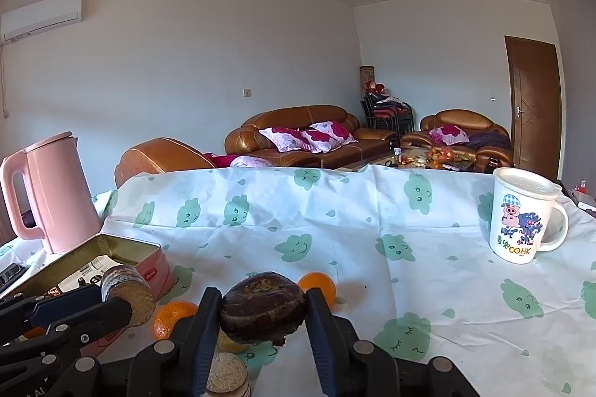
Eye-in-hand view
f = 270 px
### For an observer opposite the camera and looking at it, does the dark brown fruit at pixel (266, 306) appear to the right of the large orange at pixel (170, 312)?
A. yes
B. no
B

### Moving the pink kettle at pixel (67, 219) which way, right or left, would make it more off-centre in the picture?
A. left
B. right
A

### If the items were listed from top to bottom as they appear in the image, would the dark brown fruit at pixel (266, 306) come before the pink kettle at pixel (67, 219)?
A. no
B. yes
A

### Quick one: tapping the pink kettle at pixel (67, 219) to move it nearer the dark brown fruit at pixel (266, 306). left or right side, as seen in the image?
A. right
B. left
B

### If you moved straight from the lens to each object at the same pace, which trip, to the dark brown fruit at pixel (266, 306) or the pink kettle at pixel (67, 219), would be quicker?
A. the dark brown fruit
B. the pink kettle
A

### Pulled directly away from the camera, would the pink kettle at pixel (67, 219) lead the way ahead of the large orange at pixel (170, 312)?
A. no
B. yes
B

